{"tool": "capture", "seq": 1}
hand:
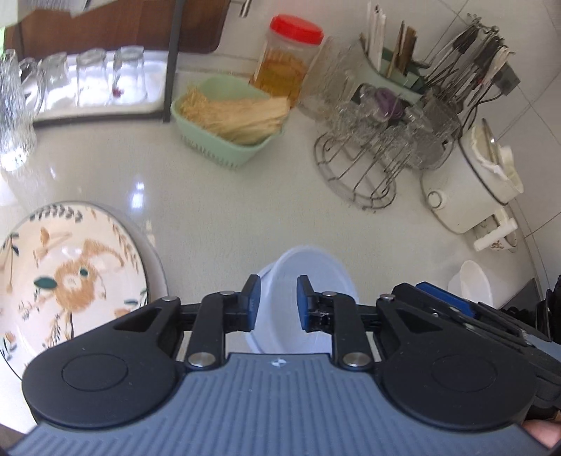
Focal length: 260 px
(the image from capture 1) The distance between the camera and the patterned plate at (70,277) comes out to 18.3 cm.
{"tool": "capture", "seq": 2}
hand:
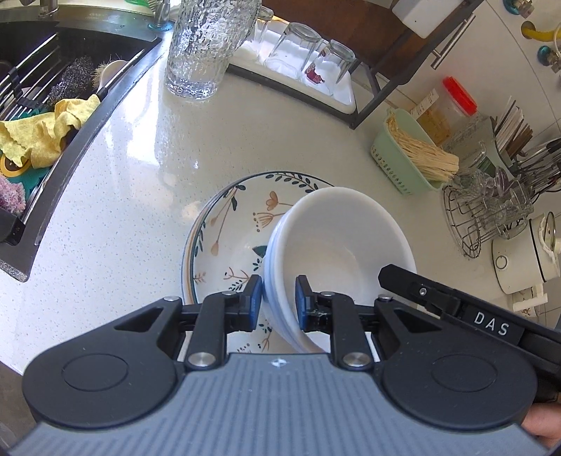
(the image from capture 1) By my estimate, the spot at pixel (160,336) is 6.7 cm from the camera.
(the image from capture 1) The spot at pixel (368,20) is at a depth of 33.6 cm.
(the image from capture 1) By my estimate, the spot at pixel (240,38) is 39.7 cm from the camera.
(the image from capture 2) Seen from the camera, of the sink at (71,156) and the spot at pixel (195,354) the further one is the sink at (71,156).
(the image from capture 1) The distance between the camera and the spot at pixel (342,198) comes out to 39.5 cm.
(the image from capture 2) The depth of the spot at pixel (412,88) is 46.6 cm.
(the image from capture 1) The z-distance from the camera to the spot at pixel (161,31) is 28.6 cm.
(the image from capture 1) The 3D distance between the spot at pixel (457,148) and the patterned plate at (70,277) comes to 60.8 cm.
